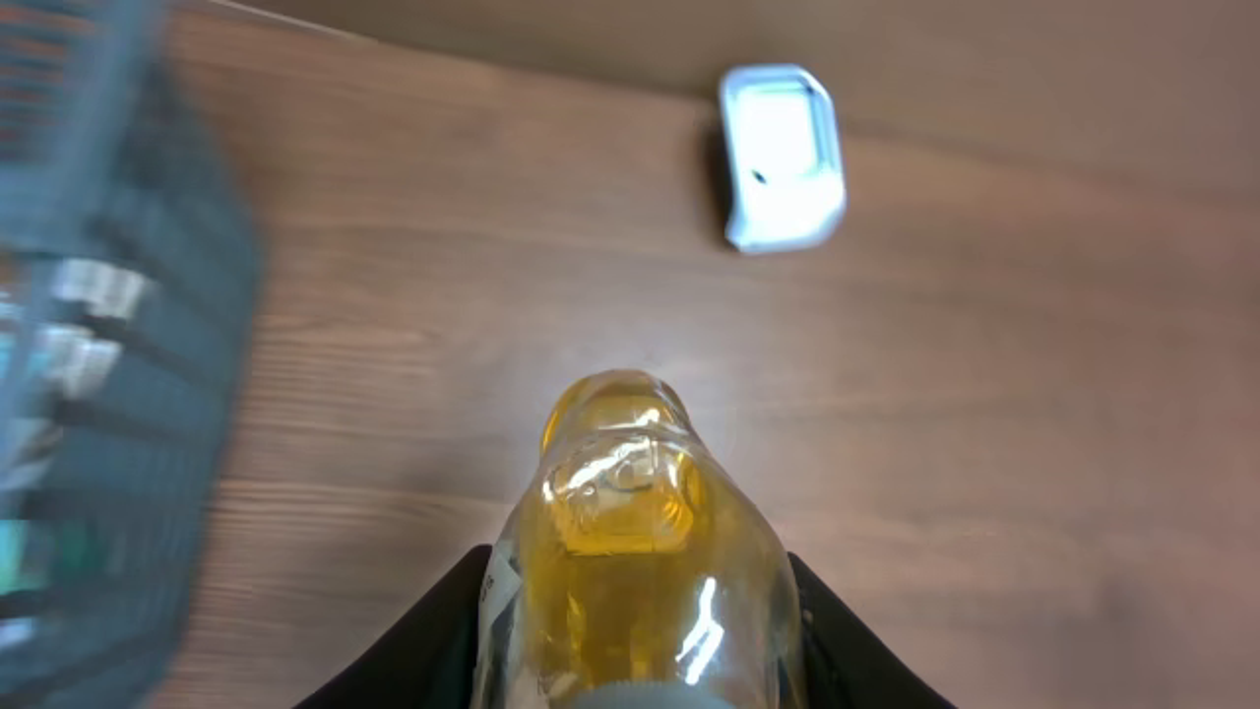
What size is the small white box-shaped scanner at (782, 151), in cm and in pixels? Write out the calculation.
Real size ≈ 15.2 cm
Endpoints: (778, 63), (787, 250)
Size in pixels = √((787 - 778)² + (250 - 63)²) = 187 px
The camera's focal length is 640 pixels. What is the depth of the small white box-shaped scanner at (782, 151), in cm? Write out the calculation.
Depth = focal length · real size / size in pixels = 640 · 15.2 / 187 = 52.0 cm
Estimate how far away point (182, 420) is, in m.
0.366
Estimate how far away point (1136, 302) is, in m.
0.652
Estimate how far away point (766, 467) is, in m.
0.533
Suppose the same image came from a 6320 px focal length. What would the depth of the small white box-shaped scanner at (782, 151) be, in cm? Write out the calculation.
Depth = focal length · real size / size in pixels = 6320 · 15.2 / 187 = 513.7 cm
